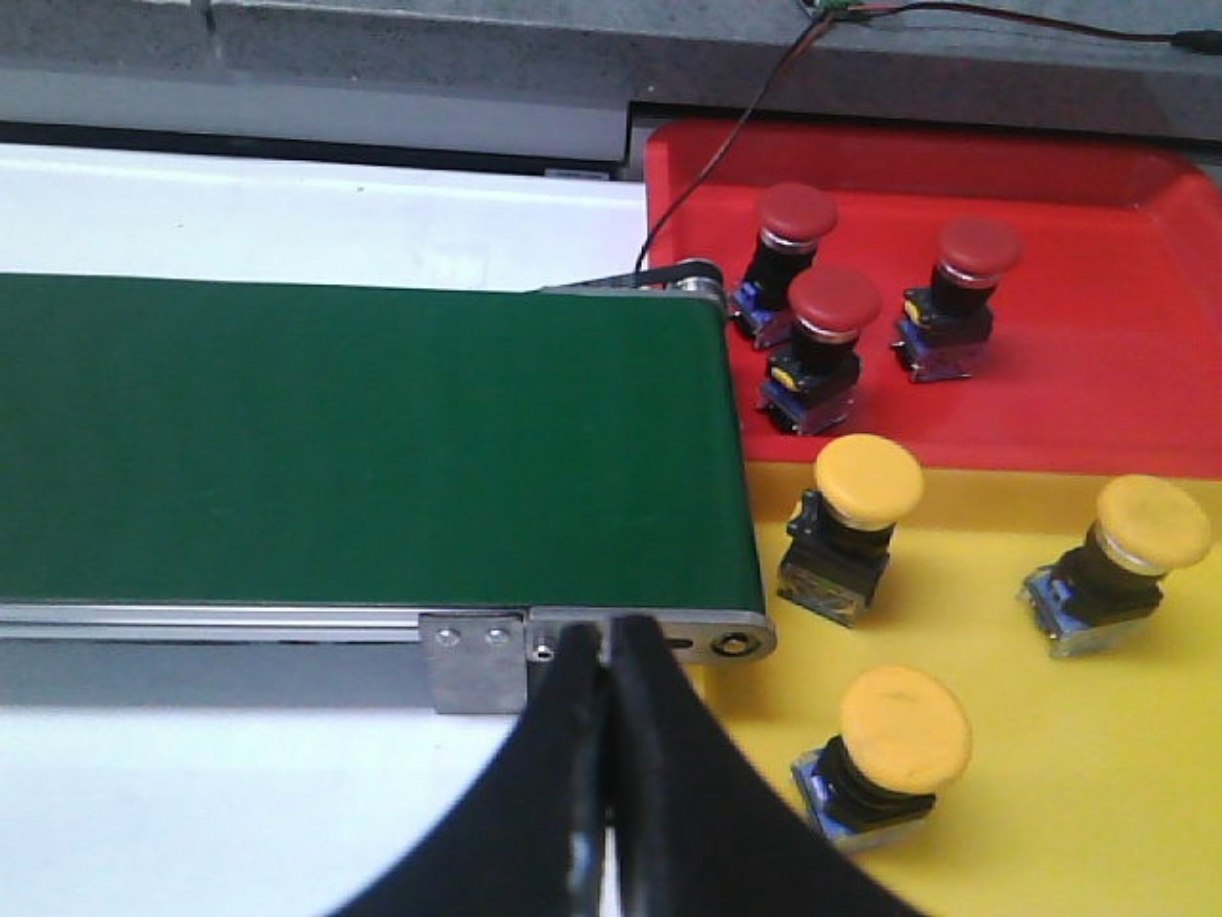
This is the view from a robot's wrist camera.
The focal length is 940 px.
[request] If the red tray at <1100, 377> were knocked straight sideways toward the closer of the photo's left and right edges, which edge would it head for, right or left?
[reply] right
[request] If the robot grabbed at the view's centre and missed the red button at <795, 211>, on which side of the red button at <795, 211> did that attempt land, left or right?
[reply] left
